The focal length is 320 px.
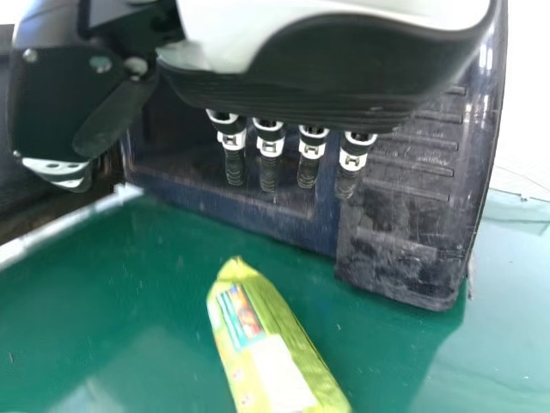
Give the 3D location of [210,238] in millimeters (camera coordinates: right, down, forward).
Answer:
(-90, 39, 322)

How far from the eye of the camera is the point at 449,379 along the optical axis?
178 millimetres

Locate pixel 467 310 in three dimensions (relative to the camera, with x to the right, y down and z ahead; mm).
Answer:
(139, 90, 236)

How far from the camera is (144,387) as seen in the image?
16.6 centimetres

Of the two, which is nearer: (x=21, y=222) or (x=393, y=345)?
(x=393, y=345)

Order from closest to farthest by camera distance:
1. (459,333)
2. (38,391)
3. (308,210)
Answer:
(38,391) → (459,333) → (308,210)

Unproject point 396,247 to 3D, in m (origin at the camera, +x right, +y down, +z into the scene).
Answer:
(0.070, 0.033, 0.221)

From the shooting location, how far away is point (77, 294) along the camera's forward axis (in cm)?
23.2

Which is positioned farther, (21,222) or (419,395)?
(21,222)

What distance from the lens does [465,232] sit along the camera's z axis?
197mm

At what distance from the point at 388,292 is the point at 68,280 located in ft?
0.922

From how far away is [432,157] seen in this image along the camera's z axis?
19.0cm

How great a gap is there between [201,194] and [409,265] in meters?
0.229

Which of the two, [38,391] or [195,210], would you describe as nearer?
[38,391]

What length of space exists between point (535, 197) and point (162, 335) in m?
0.566

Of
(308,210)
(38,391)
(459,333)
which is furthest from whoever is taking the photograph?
(308,210)

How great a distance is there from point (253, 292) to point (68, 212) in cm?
31.2

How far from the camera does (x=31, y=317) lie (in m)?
0.199

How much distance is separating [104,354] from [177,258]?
0.119 meters

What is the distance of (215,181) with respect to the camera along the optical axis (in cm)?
33.4

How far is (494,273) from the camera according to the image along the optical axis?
11.08 inches

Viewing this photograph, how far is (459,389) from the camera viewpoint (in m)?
0.170

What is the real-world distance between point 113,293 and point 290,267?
0.156 metres
